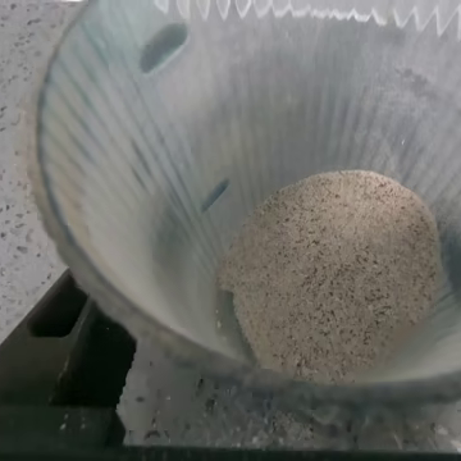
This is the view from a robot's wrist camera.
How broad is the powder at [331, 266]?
~8.4 cm.

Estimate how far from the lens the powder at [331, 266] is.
~15.3 cm.

